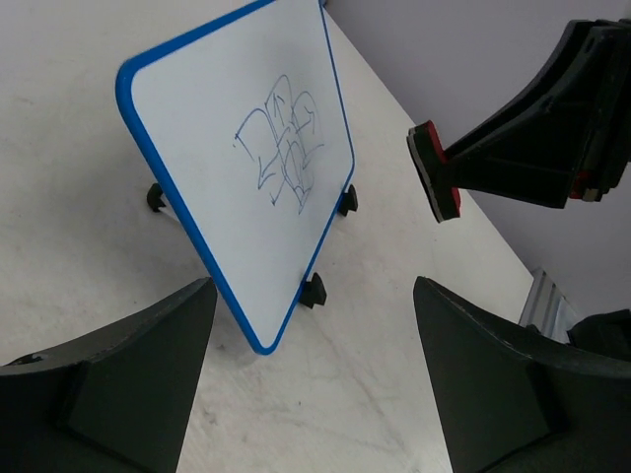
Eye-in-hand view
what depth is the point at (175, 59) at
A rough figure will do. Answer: around 20 cm
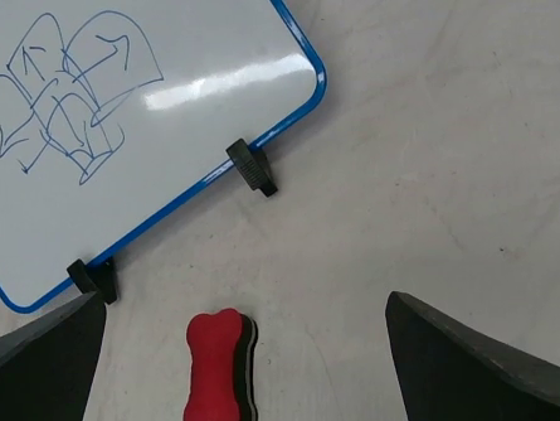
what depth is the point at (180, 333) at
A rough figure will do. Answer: around 31 cm
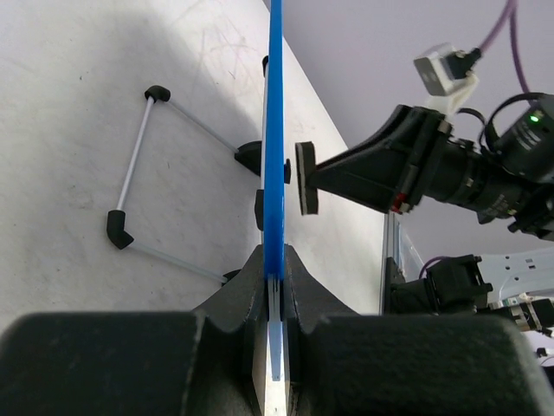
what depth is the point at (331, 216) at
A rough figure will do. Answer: around 53 cm
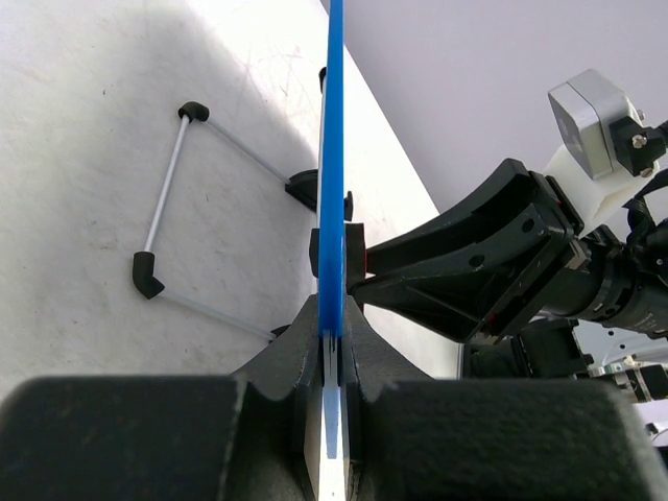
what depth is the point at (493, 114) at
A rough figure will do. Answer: around 70 cm
